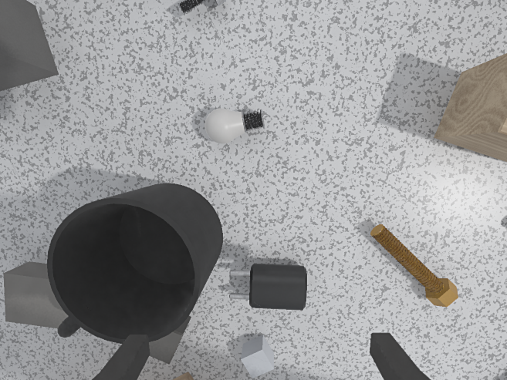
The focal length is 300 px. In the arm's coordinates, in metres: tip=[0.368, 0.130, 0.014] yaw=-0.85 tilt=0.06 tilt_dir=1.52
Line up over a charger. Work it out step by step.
Charger: pixel (275, 286)
Going straight down, the gripper lands at: (263, 277)
Error right in the picture ≈ 0.008 m
Error up in the picture ≈ -0.007 m
Picture right, in the arm's axes = (cos(yaw), sin(yaw)) = (cos(-0.85), sin(-0.85)) = (0.660, -0.751)
Picture up, in the arm's axes = (-sin(yaw), cos(yaw)) = (0.751, 0.660)
Move = error right · picture right + error up · picture up = 0.008 · (0.660, -0.751) + (-0.007) · (0.751, 0.660) = (0.000, -0.011) m
New position = tip + move = (0.368, 0.130) + (0.000, -0.011) = (0.368, 0.119) m
Length of the move = √(0.000² + (-0.011)²) = 0.011 m
Lined up before the move (within 0.02 m)? 0.011 < 0.02, so yes
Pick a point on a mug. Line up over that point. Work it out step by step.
Mug: pixel (134, 261)
Going straight down, the gripper lands at: (263, 277)
Error right in the picture ≈ -0.104 m
Error up in the picture ≈ 0.003 m
Picture right, in the arm's axes = (cos(yaw), sin(yaw)) = (cos(-0.85), sin(-0.85)) = (0.660, -0.751)
Picture up, in the arm's axes = (-sin(yaw), cos(yaw)) = (0.751, 0.660)
Move = error right · picture right + error up · picture up = -0.104 · (0.660, -0.751) + 0.003 · (0.751, 0.660) = (-0.066, 0.080) m
New position = tip + move = (0.368, 0.130) + (-0.066, 0.080) = (0.302, 0.210) m
Length of the move = √((-0.066)² + 0.080²) = 0.104 m
Lined up before the move (within 0.02 m)? 0.104 ≥ 0.02, so no
